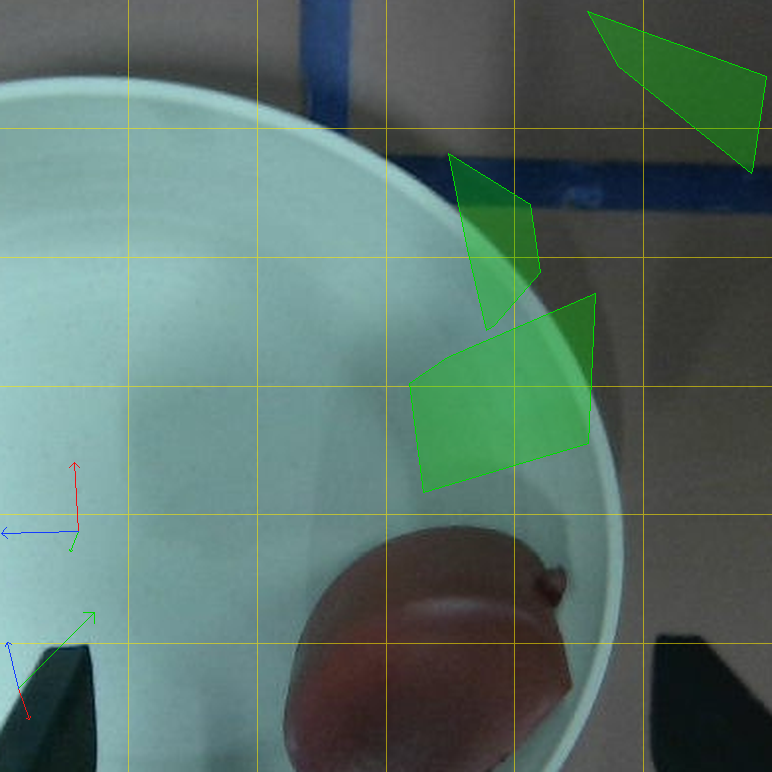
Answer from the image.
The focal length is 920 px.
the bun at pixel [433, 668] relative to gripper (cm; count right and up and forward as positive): +1.3, -0.5, +0.9
